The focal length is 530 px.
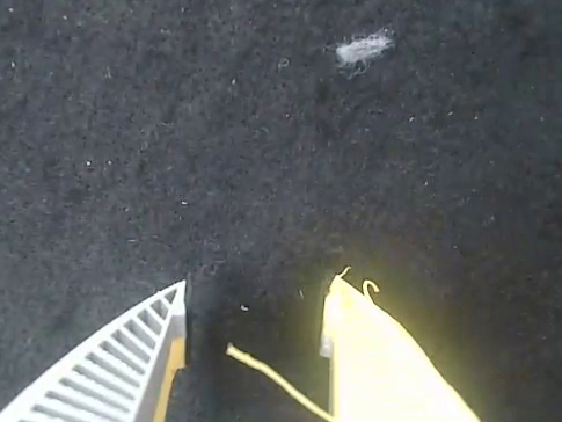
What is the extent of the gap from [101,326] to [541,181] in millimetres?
138

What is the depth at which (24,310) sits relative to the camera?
0.523ft

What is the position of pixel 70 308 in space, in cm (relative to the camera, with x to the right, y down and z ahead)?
(-6.5, 3.0, 15.9)

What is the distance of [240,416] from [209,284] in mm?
40

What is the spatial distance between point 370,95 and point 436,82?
0.77 inches

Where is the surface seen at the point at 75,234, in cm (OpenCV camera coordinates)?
(-6.4, 0.7, 16.0)

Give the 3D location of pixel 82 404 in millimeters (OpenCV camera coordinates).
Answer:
(-34, 33, 88)

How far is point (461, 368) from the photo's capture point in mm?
157

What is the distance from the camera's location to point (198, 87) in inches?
6.37

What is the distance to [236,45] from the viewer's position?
16.2 cm

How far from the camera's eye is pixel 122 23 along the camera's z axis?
16.3cm

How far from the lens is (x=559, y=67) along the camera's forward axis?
0.161m

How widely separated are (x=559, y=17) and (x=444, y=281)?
0.085 meters

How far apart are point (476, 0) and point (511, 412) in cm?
12.1

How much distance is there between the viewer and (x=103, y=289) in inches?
6.28

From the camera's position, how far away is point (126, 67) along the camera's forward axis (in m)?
0.162

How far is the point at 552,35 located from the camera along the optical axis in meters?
0.161
